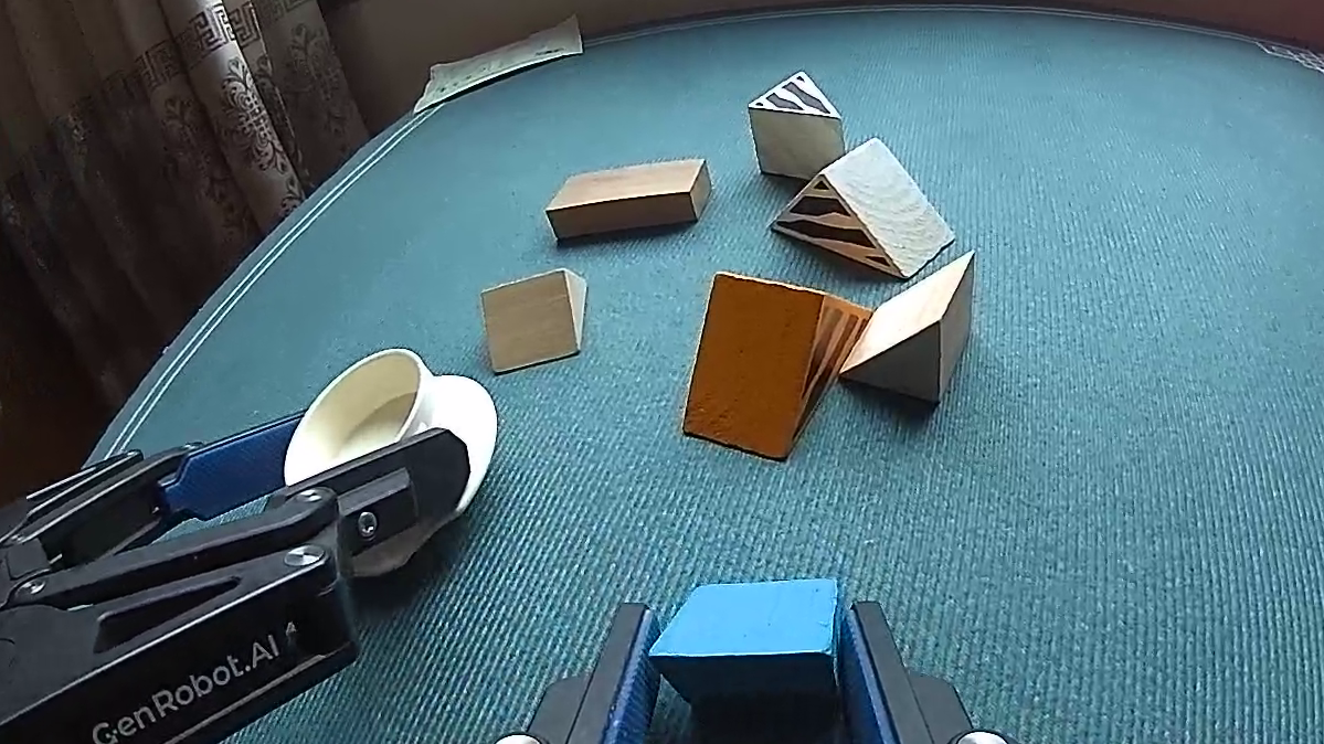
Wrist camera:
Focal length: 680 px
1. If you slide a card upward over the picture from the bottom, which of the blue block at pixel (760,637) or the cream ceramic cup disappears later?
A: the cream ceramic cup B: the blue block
A
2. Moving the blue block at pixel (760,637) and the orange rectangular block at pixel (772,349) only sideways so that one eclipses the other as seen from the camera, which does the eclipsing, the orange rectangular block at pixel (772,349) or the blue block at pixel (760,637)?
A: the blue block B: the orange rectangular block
A
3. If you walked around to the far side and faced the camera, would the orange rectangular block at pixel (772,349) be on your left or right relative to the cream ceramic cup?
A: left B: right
A
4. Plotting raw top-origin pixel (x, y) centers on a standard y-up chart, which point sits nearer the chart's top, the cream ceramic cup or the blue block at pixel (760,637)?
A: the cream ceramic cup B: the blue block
B
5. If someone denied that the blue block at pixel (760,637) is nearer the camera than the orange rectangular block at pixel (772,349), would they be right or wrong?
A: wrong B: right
A
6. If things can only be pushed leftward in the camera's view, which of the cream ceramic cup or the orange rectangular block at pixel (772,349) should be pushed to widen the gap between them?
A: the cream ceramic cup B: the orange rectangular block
A
